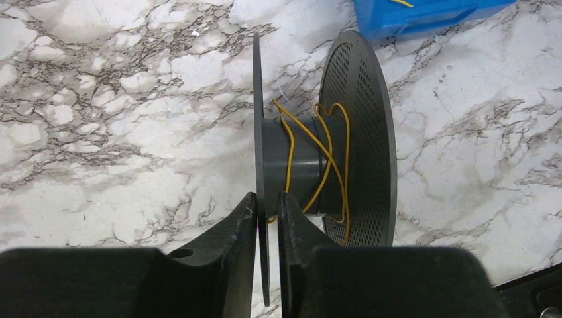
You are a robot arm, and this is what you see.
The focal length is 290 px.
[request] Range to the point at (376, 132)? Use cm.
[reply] About 16.7cm.
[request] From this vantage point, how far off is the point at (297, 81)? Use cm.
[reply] 32.7cm from the camera.
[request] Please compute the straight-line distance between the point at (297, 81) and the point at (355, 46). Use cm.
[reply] ~15.1cm
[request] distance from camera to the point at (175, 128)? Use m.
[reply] 0.321m or so.
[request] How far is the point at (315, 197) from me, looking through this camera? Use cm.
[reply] Around 20.4cm.
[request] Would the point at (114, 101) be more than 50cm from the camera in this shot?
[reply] no
